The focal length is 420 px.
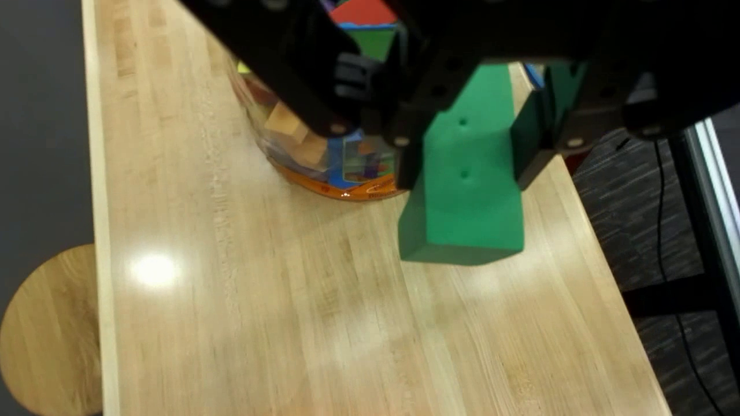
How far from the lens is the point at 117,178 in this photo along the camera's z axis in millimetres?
362

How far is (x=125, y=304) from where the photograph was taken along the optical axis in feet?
1.084

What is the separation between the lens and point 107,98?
385 millimetres

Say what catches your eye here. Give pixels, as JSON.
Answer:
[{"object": "green block", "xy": [471, 213]}]

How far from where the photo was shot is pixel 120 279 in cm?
33.6

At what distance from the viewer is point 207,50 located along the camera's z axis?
15.95 inches

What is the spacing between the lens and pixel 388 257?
1.144 ft
